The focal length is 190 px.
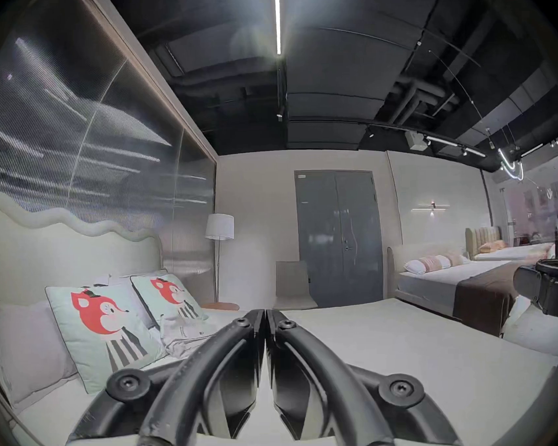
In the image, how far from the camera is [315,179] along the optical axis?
309.1 cm

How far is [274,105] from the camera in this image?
3126 millimetres

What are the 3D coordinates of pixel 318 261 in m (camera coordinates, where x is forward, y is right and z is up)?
(2.861, 0.624, -0.606)

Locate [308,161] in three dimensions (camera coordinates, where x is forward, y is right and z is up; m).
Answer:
(3.149, 0.516, 1.084)

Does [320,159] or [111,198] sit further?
[320,159]

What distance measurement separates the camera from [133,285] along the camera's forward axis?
0.772 m

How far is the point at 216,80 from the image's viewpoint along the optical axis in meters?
2.261

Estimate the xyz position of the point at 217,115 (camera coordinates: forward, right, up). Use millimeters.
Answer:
(3300, -1224, 2220)

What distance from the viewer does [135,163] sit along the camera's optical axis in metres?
1.176

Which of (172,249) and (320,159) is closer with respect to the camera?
(172,249)

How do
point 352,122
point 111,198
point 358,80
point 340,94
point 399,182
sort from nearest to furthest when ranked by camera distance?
point 111,198 < point 358,80 < point 340,94 < point 352,122 < point 399,182

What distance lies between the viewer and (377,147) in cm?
318.7

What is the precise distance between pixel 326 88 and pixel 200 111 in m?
2.551

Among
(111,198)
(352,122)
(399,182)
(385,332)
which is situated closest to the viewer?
(385,332)

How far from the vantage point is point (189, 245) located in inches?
82.48

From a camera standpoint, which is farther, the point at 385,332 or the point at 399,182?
the point at 399,182

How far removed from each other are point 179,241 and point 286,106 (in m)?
2.131

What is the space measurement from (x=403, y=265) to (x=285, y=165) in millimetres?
2579

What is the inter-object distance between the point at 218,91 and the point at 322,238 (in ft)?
9.938

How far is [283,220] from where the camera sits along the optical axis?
297.8 cm

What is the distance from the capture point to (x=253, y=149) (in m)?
3.221

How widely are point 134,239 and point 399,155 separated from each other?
429.1 cm

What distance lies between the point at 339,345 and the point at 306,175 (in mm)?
2776
